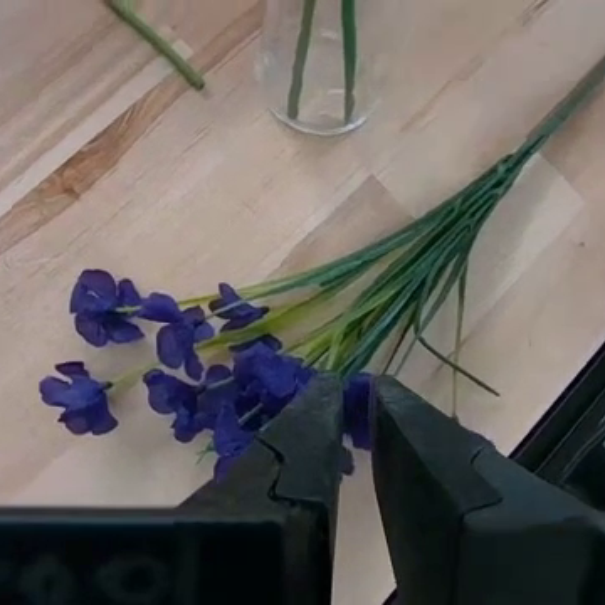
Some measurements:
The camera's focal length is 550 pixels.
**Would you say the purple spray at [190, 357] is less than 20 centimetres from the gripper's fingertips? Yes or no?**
Yes

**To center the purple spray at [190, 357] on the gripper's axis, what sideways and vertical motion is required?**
5.3 centimetres to the left, 2.7 centimetres down

